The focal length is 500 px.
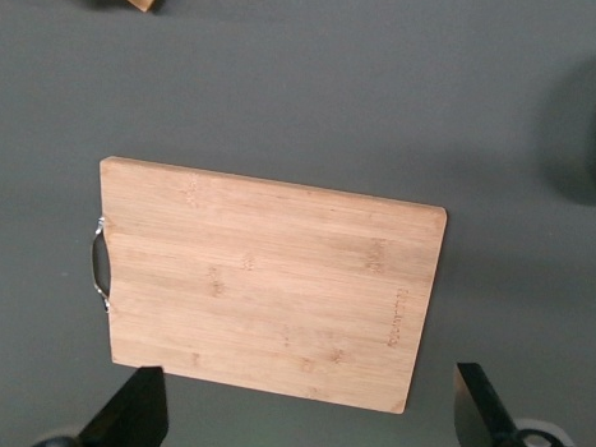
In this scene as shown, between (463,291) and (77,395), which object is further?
(77,395)

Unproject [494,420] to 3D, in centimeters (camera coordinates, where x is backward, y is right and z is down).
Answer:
(-11.4, 4.7, 4.7)

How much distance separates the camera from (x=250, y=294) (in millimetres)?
507

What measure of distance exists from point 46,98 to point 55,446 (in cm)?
44.5

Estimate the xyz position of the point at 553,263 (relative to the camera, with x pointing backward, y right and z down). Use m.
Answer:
(-0.451, 0.243, 0.039)

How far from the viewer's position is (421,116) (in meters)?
0.42

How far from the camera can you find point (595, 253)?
0.44 metres

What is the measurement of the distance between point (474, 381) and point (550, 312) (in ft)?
1.30

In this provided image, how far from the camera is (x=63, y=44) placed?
18.16 inches

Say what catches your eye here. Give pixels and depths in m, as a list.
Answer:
- board (263, 281): 0.499 m

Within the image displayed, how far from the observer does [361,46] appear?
41.2 cm

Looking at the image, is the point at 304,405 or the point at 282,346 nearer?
the point at 282,346

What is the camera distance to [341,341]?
510 millimetres

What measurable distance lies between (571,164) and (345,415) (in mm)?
359

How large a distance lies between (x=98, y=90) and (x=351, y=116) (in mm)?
236

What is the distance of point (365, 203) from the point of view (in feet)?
1.47

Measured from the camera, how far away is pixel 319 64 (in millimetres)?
425

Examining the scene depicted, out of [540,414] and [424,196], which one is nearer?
[424,196]
